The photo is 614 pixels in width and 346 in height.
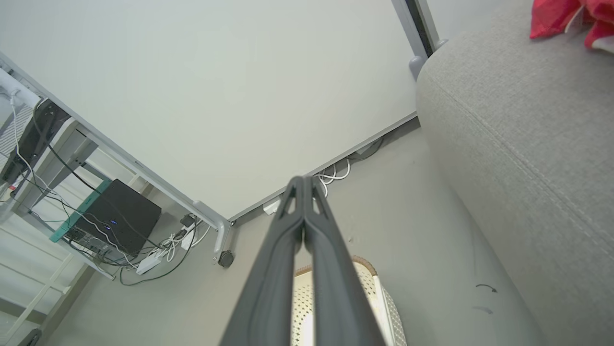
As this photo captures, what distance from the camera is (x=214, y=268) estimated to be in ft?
3.276

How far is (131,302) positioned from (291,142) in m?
1.316

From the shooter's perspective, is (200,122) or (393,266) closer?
(393,266)

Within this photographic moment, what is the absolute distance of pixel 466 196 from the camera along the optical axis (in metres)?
0.341

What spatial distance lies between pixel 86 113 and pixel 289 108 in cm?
66.2

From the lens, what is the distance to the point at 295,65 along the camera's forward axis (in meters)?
0.659

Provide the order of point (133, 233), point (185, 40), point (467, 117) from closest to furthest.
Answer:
point (467, 117) → point (185, 40) → point (133, 233)

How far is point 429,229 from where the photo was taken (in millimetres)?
557

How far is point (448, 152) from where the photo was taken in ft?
1.138

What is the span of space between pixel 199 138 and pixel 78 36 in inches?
16.23

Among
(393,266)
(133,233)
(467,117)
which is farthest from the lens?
(133,233)

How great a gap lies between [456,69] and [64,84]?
1.018 meters

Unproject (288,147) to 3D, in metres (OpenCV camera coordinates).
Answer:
(-0.059, -0.087, 0.825)

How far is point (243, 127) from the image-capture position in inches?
30.50

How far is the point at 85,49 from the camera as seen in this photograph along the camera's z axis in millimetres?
619

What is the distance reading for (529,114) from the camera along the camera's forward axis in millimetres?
211

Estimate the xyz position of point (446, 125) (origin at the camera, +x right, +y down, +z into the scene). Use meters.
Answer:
(0.201, -0.067, 0.328)

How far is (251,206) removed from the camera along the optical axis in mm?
1001

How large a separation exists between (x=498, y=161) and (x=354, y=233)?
49.5 cm

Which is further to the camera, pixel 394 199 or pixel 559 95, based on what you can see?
pixel 394 199

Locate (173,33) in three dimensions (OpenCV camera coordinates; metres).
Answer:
(-0.346, -0.366, 0.604)

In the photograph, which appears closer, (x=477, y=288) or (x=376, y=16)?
(x=477, y=288)

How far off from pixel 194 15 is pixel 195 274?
101.3 centimetres
